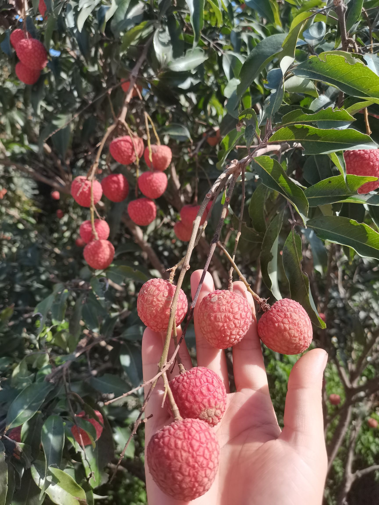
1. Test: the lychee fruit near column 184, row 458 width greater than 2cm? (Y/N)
Y
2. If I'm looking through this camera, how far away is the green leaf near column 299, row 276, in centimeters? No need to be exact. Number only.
28
